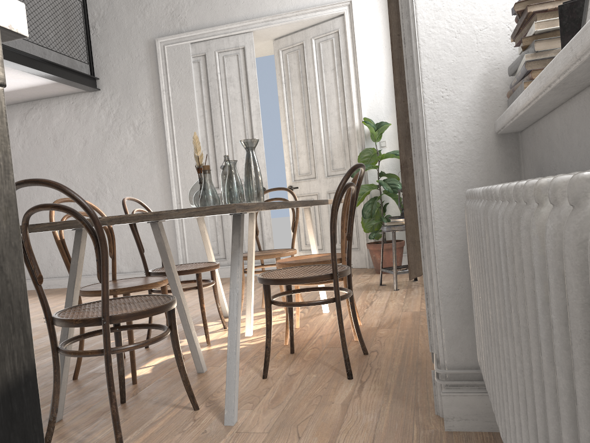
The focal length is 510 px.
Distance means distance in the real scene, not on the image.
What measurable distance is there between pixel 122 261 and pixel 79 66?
99.3 inches

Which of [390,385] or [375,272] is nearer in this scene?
[390,385]

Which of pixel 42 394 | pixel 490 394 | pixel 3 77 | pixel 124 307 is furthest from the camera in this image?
pixel 42 394

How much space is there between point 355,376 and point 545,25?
1541mm

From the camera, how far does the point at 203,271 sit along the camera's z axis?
9.94ft

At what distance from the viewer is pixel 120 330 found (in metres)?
2.07

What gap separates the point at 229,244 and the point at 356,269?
1.55 meters

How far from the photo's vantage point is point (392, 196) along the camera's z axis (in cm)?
527

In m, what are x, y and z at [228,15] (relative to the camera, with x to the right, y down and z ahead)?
(-0.77, -2.44, 5.93)

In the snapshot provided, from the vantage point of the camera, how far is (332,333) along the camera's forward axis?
9.76 ft

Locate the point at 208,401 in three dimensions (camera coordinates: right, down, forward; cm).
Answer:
(-35, 71, 207)

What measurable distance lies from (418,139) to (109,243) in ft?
6.15

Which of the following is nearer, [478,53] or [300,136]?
[478,53]

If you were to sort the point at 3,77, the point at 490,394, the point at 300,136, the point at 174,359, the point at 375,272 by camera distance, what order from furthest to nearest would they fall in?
1. the point at 300,136
2. the point at 375,272
3. the point at 174,359
4. the point at 490,394
5. the point at 3,77

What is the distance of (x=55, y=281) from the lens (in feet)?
22.0

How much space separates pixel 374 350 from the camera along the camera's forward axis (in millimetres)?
2559

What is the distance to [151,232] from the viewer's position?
634cm

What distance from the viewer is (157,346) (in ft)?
10.0

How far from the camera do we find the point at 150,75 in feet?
20.4

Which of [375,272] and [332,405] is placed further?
[375,272]

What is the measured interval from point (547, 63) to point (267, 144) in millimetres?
47002

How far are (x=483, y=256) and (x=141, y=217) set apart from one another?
3.54ft

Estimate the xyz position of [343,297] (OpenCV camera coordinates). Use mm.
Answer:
(216, 319, 2265)
